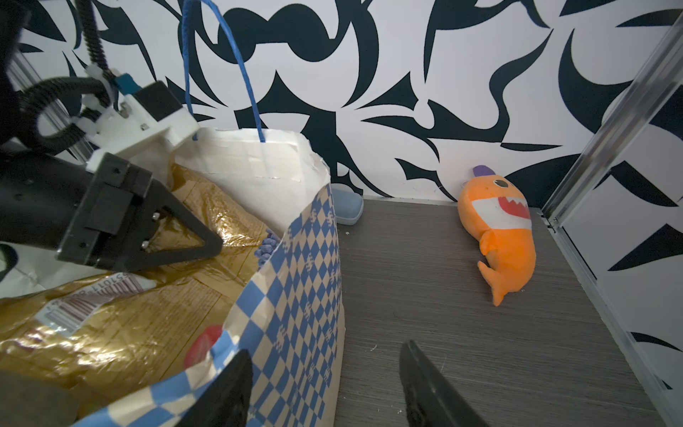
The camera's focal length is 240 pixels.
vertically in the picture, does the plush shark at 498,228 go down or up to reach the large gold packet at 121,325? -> down
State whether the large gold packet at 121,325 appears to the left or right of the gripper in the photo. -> left
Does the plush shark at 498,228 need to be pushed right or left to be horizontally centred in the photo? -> left
